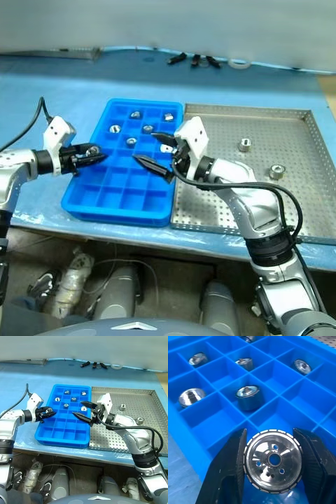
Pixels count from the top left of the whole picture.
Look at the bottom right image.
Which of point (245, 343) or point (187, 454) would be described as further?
point (245, 343)

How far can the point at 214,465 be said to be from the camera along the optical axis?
6.7cm

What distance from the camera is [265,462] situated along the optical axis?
8.6 centimetres

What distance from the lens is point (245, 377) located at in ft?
0.633

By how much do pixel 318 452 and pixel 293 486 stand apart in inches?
1.08

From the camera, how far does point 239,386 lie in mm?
193

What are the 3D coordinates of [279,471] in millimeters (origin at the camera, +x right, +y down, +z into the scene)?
(17, 32, 84)

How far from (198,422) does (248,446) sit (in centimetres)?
11.3

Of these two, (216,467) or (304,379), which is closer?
(216,467)

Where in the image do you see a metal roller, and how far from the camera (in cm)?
(272,460), 8.6 cm

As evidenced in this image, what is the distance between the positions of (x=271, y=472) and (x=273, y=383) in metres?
0.173

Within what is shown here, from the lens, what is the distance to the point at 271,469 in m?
0.084

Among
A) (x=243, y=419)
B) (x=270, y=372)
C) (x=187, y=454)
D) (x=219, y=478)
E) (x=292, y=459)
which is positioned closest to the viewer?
(x=219, y=478)

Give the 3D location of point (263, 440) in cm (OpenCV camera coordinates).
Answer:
(0.8, 1.4, 9.1)

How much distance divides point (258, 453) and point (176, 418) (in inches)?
3.31

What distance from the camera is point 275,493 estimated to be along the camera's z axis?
0.079m

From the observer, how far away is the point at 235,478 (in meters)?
0.062

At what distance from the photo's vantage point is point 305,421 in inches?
6.22
